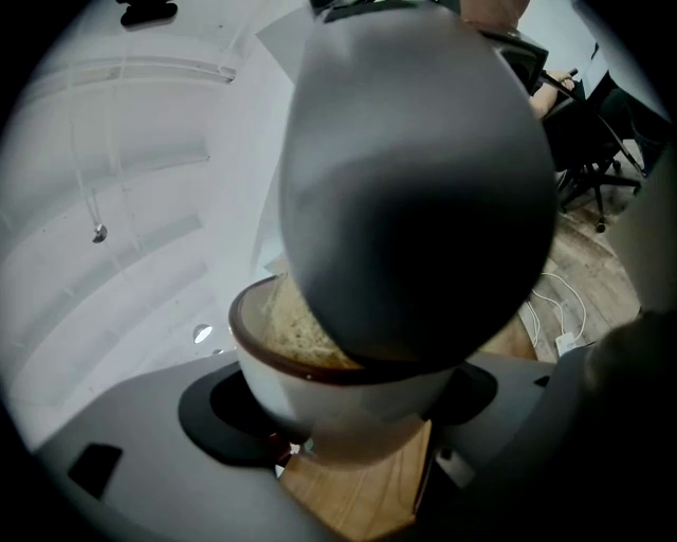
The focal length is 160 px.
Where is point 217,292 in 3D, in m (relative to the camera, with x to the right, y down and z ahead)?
(-3.375, 0.651, 3.689)

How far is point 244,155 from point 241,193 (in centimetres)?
52.8

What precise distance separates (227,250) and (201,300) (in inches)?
82.79

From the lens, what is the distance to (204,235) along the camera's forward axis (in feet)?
9.069

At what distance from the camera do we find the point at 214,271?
3314 mm

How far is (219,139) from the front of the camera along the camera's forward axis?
155.2 cm

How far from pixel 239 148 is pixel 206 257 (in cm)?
279.5

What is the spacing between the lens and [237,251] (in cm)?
260.1

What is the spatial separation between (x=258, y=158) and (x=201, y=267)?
3.143 m

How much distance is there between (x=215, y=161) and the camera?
1761 millimetres

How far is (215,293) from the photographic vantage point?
3.762m

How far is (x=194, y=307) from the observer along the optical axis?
3272 millimetres

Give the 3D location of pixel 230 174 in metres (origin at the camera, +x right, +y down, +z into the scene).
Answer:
(-1.582, -1.348, 1.803)

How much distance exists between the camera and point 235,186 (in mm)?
1886
